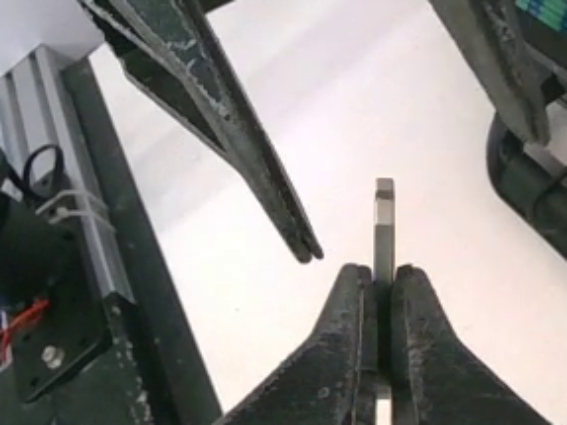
Prompt: Measure the spot at pixel (x=437, y=143) to the spot at pixel (x=281, y=392), straight line.
1) 9.2cm 2) 41.4cm 3) 19.5cm
Response: 2

Prompt: Measure the spot at pixel (x=34, y=281) to the spot at pixel (x=407, y=232), straight line.
1) 27.0cm 2) 15.1cm
Response: 1

Prompt: Measure the spot at pixel (x=30, y=105) to the spot at pixel (x=315, y=113), straight line.
1) 4.6cm 2) 33.5cm 3) 17.3cm 4) 8.9cm
Response: 2

Prompt: Of the two, the spot at pixel (x=281, y=392) and the spot at pixel (x=407, y=232), which one is farther back?
1) the spot at pixel (x=281, y=392) 2) the spot at pixel (x=407, y=232)
Response: 2

Prompt: i need the depth for the spot at pixel (x=38, y=299)
1) 39.0cm 2) 93.8cm 3) 60.5cm 4) 145.5cm
Response: 3

Prompt: Can you tell if the spot at pixel (x=315, y=113) is closer to the camera than the spot at pixel (x=437, y=143)?
1) No 2) Yes
Response: 1

Prompt: Along the viewing direction, how far away is the spot at pixel (x=34, y=281)?
1) 110.2cm 2) 32.6cm 3) 60.0cm 4) 17.7cm
Response: 3

Prompt: How much distance separates the camera from the spot at pixel (x=30, y=105)?
1) 23.2cm 2) 79.6cm 3) 43.0cm
Response: 2

